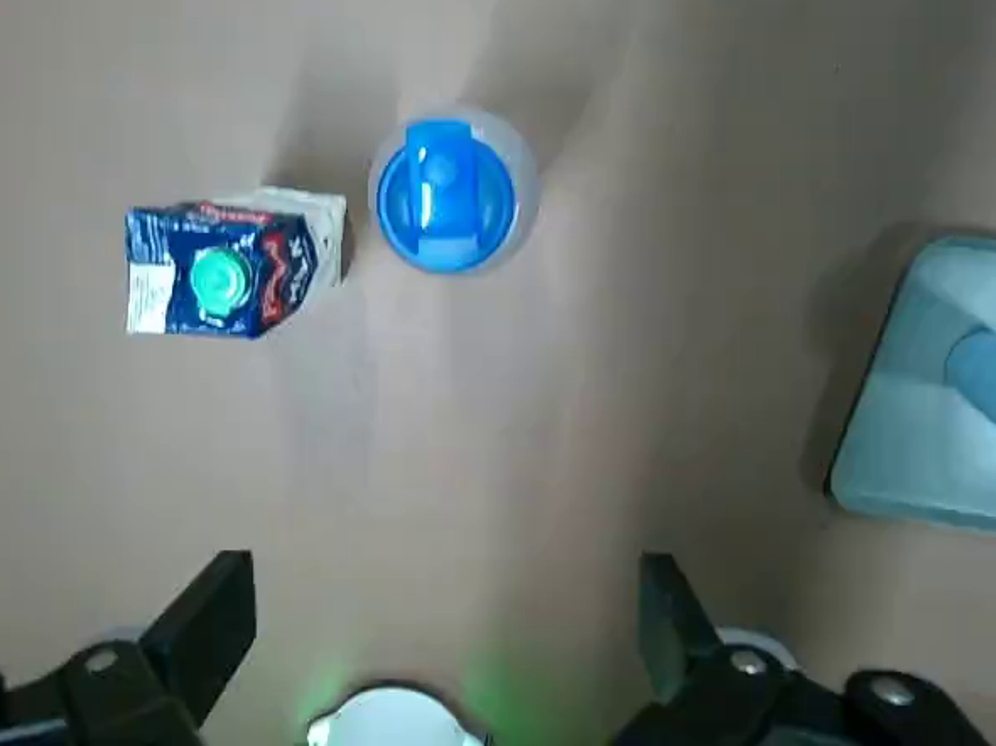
Image-frame vertical shift to point the jaws at the green cap located at [218, 272]: Up.
sideways offset of the green cap located at [218, 272] from fingertips: 14.3 centimetres left.
the green cap located at [218, 272] approach depth from fingertips: 21.3 centimetres.
